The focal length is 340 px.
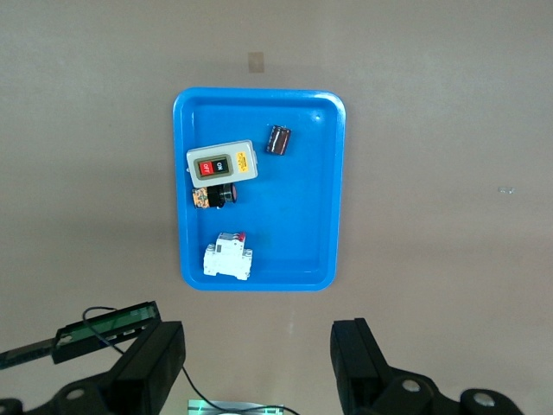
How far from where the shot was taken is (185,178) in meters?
0.53

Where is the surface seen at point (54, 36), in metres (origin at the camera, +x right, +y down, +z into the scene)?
(-0.337, -0.262, 0.499)

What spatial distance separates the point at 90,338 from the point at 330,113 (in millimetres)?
444

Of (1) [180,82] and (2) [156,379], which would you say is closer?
(2) [156,379]

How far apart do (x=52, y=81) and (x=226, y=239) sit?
1.200 feet

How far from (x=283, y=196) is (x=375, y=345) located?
45.0cm

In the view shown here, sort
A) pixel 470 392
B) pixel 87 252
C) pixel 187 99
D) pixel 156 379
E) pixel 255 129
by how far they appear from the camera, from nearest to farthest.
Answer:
pixel 470 392 < pixel 156 379 < pixel 187 99 < pixel 255 129 < pixel 87 252

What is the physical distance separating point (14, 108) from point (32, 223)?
7.44 inches

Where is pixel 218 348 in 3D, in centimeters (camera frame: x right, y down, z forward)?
(-11.8, 26.5, 64.3)

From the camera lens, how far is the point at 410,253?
60.4cm

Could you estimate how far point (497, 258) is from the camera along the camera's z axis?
0.61 metres

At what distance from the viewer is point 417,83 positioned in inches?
20.86

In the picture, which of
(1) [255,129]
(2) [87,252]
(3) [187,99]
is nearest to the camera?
(3) [187,99]

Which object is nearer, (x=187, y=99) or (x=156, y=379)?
(x=156, y=379)

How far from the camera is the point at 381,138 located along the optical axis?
55.1 cm

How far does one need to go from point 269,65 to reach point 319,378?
23.15 inches

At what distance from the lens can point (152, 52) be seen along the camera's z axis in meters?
0.51

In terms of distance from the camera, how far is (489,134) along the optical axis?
0.55 metres

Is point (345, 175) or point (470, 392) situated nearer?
point (470, 392)

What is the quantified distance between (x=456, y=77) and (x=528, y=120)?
5.72 inches

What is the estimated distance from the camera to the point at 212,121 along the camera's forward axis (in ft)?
1.76

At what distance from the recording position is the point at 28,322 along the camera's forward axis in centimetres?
61.7

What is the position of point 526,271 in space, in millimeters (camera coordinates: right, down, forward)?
(462, 112, 619)
